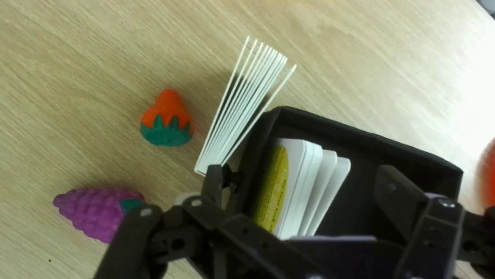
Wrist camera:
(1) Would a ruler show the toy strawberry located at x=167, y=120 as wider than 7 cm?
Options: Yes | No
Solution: No
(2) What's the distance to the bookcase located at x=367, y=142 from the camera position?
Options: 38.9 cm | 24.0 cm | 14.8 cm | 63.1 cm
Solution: 24.0 cm
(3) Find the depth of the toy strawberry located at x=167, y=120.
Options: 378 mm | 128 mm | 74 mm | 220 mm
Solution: 220 mm
